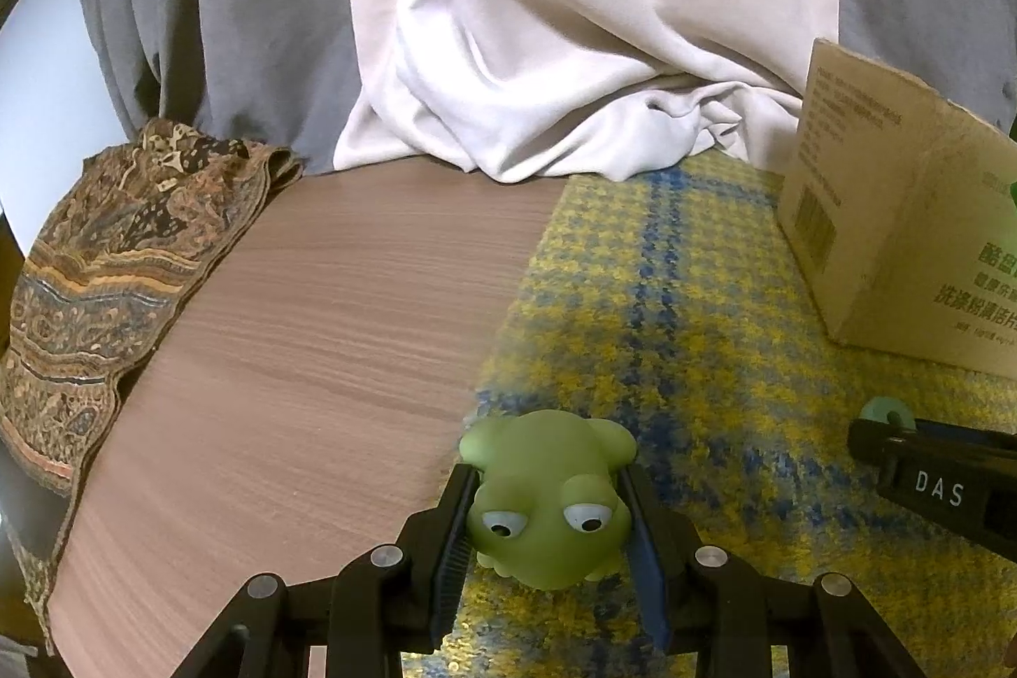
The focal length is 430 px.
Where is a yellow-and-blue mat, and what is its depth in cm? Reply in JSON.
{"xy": [692, 345], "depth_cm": 20.8}
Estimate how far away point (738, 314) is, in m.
0.222
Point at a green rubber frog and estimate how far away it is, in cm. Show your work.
Pixel: (545, 492)
Edge pixels: (471, 508), (617, 493)
Apparent size = √((617 - 471)² + (508 - 493)²) = 147 px
Actual size ≈ 3.1 cm
Depth = focal length × actual size / apparent size = 430 × 3.1 / 147 = 9.1 cm
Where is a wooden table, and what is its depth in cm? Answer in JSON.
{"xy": [308, 345], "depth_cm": 22.6}
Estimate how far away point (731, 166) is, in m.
0.358
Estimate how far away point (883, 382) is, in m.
0.187
